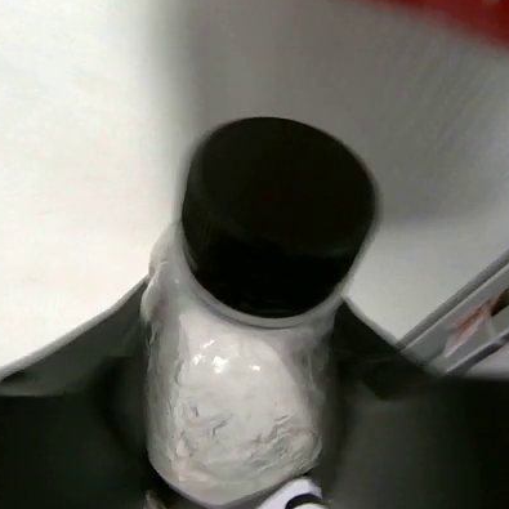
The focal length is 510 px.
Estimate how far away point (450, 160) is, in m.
0.135
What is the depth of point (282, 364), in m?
0.100
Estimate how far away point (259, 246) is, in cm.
8.2
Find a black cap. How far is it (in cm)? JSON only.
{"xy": [278, 199], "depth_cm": 8.4}
